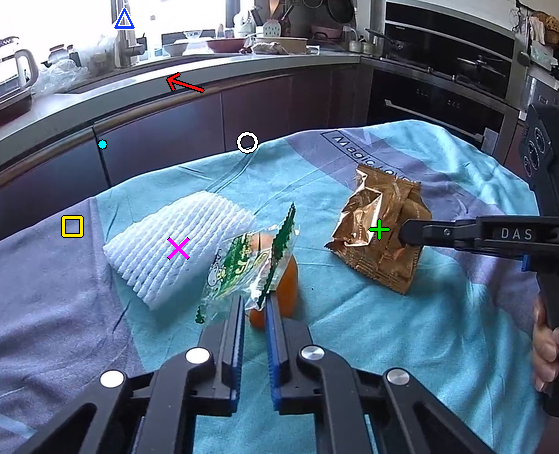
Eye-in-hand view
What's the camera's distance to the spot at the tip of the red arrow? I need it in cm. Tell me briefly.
That's 49.1 centimetres.
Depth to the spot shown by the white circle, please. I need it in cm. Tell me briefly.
Roughly 78.4 centimetres.
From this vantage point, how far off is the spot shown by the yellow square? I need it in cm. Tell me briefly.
Its depth is about 22.3 centimetres.
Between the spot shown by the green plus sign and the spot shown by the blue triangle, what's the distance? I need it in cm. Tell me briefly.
Best guess: 106.6 centimetres.
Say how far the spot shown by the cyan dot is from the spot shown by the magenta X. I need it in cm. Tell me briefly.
approx 38.8 centimetres
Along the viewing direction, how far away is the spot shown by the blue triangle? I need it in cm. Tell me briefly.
Close to 66.1 centimetres.
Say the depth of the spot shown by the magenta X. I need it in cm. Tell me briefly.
Approximately 19.2 centimetres.
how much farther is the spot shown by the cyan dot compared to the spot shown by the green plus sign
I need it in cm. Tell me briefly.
22.6 centimetres behind.
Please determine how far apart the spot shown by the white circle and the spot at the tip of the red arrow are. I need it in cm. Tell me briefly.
About 32.7 centimetres, straight-line.
